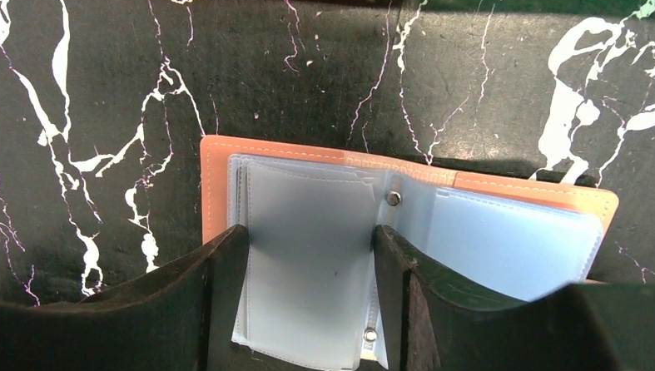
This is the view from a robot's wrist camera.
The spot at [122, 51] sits 5.5 in from the camera.
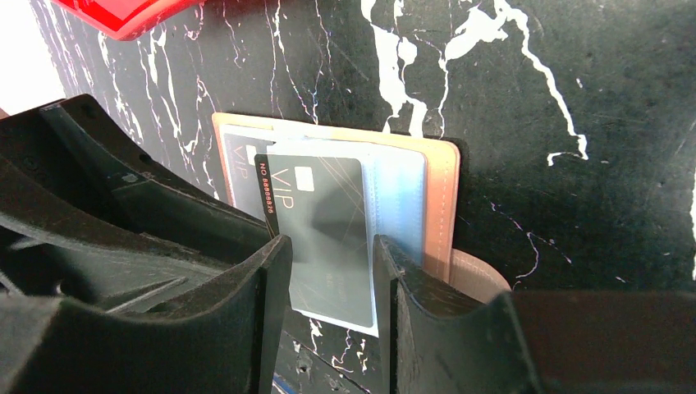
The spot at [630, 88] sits 3.3 in from the camera.
